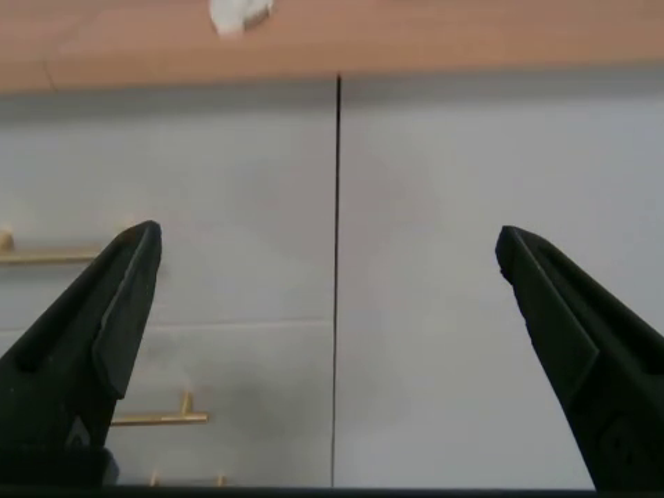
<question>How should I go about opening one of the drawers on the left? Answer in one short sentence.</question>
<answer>Grip its bar handle firmly and pull it gently straight out.</answer>
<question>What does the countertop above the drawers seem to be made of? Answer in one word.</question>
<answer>Wood</answer>
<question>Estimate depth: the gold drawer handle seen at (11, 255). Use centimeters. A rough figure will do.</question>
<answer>roughly 28 centimetres</answer>
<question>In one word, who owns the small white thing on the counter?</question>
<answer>Unknown</answer>
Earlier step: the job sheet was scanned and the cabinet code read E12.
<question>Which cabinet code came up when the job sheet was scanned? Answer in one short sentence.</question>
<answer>The cabinet code was E12.</answer>
